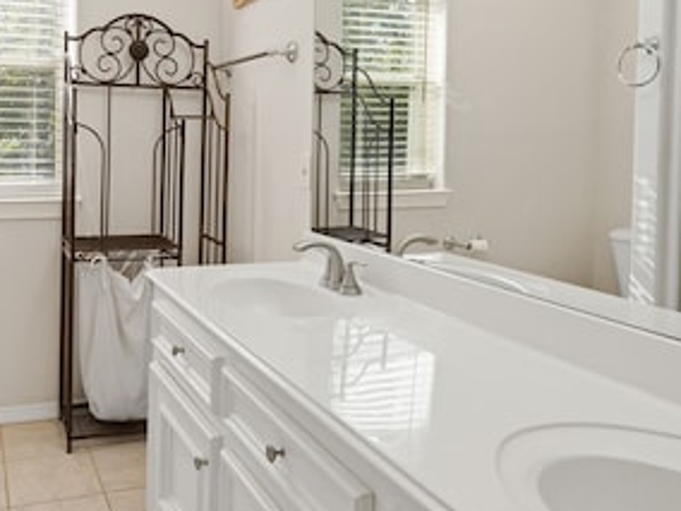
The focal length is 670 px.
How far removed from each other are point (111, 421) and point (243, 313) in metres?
1.46

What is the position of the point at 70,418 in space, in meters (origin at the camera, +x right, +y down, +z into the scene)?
(-1.08, 0.65, 2.61)

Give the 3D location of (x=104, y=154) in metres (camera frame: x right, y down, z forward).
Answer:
(-1.02, -0.43, 2.72)

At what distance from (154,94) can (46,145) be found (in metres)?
0.52

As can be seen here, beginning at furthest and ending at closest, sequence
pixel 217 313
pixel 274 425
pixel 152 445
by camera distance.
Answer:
pixel 152 445
pixel 217 313
pixel 274 425

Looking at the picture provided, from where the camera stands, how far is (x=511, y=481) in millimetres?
915

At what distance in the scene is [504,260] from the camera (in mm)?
1608

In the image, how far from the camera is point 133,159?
2.79 m

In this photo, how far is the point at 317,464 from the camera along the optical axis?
1.11 meters

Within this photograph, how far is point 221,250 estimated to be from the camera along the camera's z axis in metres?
2.90

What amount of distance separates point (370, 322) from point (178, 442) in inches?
23.4

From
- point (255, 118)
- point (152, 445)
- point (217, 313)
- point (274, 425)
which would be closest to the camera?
point (274, 425)

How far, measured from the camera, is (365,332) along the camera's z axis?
5.02 feet

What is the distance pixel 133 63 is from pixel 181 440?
1.69 m

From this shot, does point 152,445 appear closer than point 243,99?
Yes

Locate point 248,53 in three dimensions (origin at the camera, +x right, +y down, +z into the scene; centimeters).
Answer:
(-38, -82, 264)

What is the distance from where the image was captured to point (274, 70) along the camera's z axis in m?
2.44

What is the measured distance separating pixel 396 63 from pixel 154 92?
1348 mm

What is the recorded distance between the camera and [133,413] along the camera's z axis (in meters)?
2.74

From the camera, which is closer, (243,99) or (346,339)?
(346,339)

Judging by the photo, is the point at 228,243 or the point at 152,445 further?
the point at 228,243

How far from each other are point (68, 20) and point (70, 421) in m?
1.65

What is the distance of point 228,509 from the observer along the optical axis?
148 centimetres
